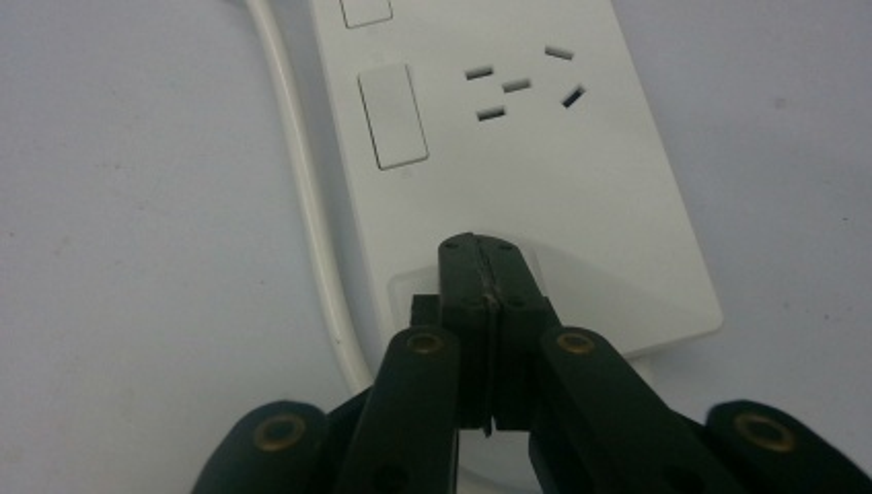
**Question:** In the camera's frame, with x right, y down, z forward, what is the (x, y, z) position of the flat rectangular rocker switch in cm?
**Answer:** (-1.2, -3.5, 12.2)

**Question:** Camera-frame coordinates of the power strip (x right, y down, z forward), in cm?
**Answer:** (2.1, -2.4, 11.8)

